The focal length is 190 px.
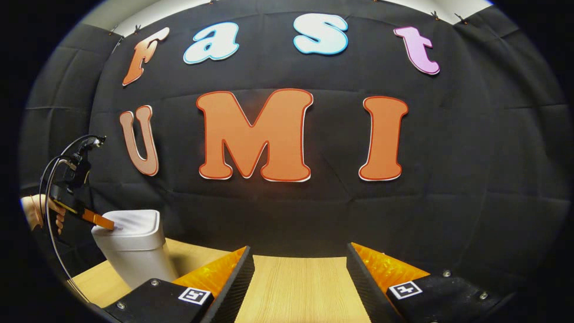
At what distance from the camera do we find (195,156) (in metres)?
0.61

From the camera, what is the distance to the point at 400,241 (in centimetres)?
63.2

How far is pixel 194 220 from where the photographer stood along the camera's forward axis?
67.3 centimetres

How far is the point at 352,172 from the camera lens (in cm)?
59.9

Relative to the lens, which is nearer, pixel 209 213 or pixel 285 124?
pixel 285 124

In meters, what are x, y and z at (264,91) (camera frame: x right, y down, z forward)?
(-0.073, -0.254, 0.555)

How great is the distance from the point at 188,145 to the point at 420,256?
1.15 m

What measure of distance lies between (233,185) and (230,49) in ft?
1.84

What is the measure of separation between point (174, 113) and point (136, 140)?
0.859 feet

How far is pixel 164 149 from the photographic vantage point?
603mm

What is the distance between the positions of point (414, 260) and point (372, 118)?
78.3 centimetres

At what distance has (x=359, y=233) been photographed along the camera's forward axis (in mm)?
641

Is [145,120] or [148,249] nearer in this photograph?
[148,249]

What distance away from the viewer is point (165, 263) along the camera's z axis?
0.37 meters

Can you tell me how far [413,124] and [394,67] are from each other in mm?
247

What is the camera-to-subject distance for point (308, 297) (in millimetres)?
431

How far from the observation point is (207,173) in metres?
0.61

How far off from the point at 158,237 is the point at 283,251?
0.49 meters

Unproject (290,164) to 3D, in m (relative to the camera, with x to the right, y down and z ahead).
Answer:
(0.012, 0.012, 0.600)

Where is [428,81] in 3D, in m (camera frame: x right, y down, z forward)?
(0.549, -0.365, 0.507)

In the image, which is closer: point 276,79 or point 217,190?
point 276,79
